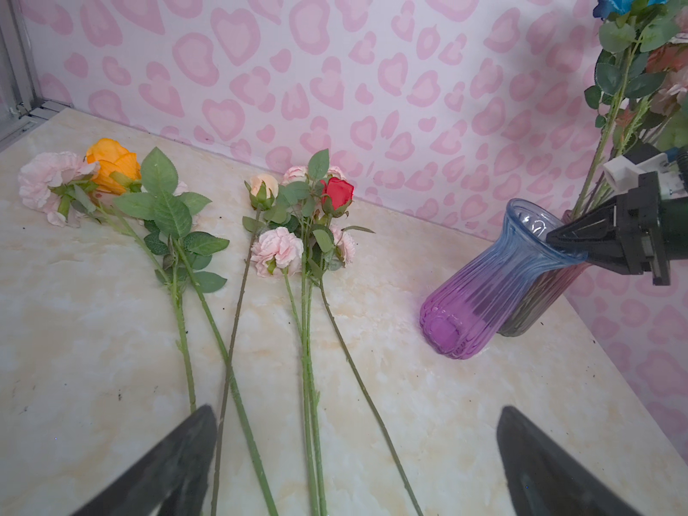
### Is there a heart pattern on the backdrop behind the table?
Yes, the backdrop is covered in hearts.

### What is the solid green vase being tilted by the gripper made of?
The tilted vase isn't solid green; it is see-through and fades from blue to purple, and it looks like glass or clear plastic.

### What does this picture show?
Long-stemmed flowers lie on a pale marbled surface in front of a pink patterned backdrop, while a black robotic gripper at the right holds a tilted blue and purple vase near another vase of flowers.

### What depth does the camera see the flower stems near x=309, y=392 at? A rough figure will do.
approximately 33cm

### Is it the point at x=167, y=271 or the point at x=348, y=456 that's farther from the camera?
the point at x=167, y=271

